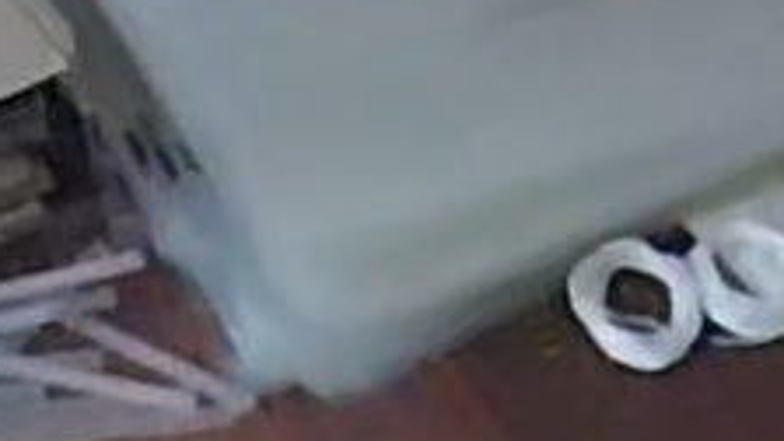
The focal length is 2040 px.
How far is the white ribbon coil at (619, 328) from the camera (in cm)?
49.9
